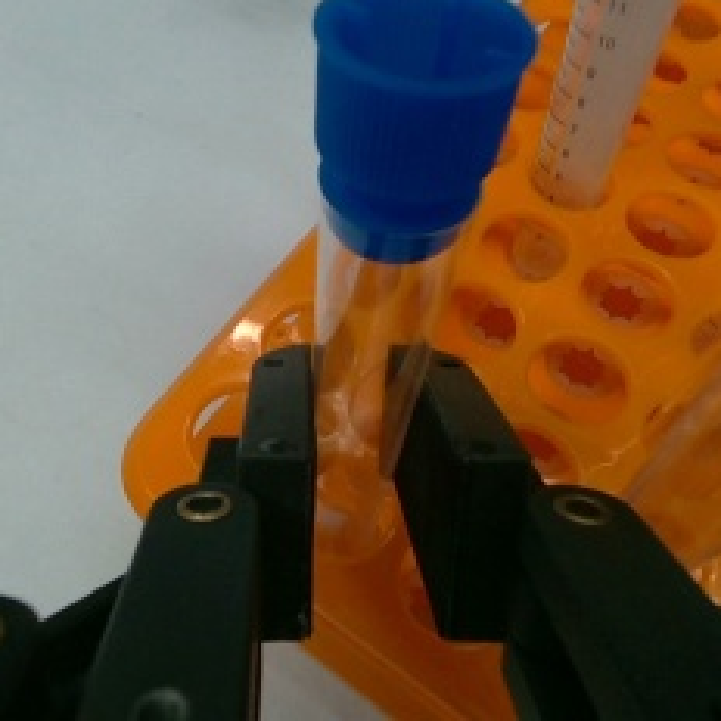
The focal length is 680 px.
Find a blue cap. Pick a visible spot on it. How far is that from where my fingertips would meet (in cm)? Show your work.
Where the fingertips would meet: pixel (338, 387), depth ≈ 11.2 cm
Blue cap: pixel (424, 41), depth ≈ 4.7 cm
Ahead = object depth - fingertip depth = 4.7 - 11.2 = -6.5 cm
Right of the fingertips ≈ 0.1 cm
Down from the fingertips ≈ -2.8 cm
Total distance = √(ahead² + right² + down²) = √((-6.5)² + 0.1² + (-2.8)²) = 7.1 cm
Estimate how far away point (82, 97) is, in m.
0.24
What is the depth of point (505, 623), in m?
0.07
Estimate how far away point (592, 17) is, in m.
0.11
